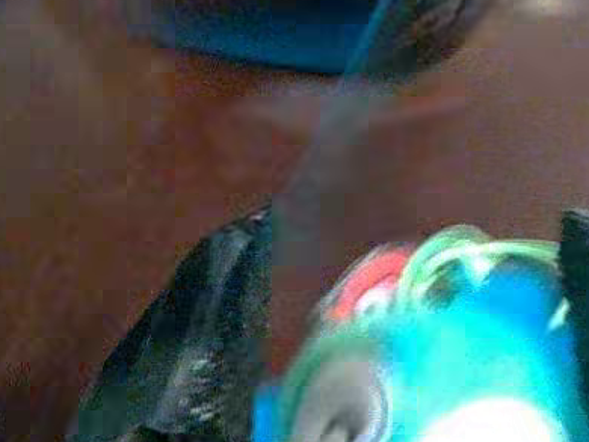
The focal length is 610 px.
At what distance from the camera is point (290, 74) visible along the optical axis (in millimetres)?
240

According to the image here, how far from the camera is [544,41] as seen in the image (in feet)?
0.690

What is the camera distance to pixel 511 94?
0.648ft

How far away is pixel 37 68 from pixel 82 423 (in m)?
0.256

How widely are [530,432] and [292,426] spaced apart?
0.128 feet

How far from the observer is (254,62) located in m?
0.252

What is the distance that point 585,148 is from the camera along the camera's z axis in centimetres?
17.2

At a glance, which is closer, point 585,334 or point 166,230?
point 585,334

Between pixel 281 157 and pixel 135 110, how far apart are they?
0.077 m

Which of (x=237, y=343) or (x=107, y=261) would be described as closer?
(x=237, y=343)

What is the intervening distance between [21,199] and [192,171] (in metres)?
0.064

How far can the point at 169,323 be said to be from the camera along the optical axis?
8.5cm

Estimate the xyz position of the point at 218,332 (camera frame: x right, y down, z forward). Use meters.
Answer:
(-0.010, 0.014, 0.084)

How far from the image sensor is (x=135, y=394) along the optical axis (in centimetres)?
7.6

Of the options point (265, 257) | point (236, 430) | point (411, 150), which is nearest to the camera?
point (236, 430)

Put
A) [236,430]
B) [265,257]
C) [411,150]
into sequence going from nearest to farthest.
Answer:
[236,430] → [265,257] → [411,150]

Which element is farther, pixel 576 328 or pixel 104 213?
pixel 104 213

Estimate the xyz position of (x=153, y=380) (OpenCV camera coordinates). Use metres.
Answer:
(-0.016, 0.019, 0.077)

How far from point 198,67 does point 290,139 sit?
7.2 centimetres

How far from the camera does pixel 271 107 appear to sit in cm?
22.9

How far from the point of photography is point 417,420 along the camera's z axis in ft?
0.307

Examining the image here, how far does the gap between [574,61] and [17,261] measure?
19.7cm

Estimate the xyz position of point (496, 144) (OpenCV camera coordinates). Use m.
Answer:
(0.063, -0.024, 0.183)
